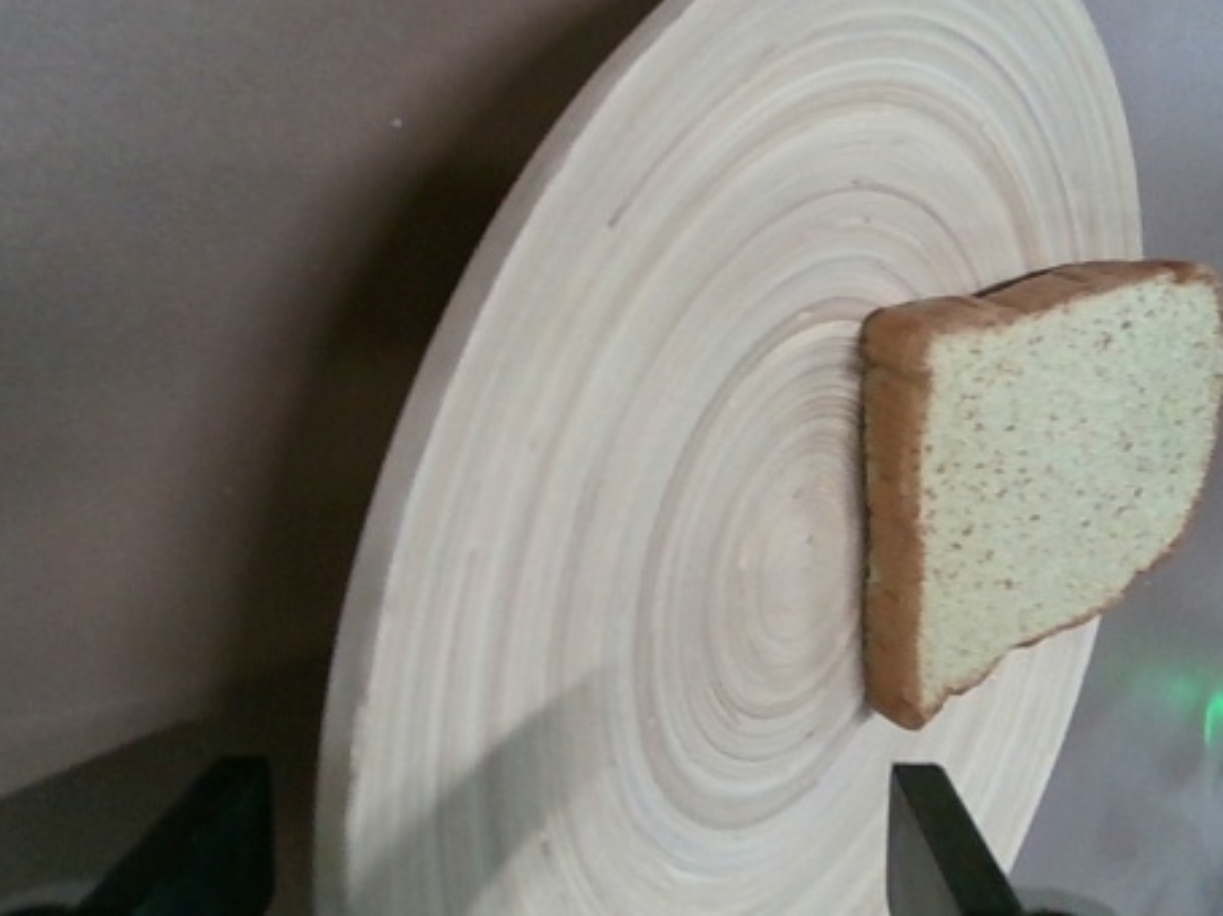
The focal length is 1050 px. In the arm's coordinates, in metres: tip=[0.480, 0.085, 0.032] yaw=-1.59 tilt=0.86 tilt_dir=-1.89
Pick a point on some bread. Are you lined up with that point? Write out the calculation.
Bread: pixel (1038, 410)
Going straight down, the gripper lands at: (517, 742)
Gap right in the image ~ 0.171 m
Gap up in the image ~ 0.017 m
Image right, in the arm's axes = (cos(yaw), sin(yaw)) = (cos(-1.59), sin(-1.59)) = (-0.019, -1.000)
Image up, in the arm's axes = (-sin(yaw), cos(yaw)) = (1.000, -0.019)
Move = gap right * image right + gap up * image up = 0.171 * (-0.019, -1.000) + 0.017 * (1.000, -0.019) = (0.014, -0.171) m
Goal = tip + move = (0.480, 0.085) + (0.014, -0.171) = (0.494, -0.086) m
Length of the move = sqrt(0.014**2 + (-0.171)**2) = 0.172 m
Lined up (within 0.02 m)? 0.172 >= 0.02, so no
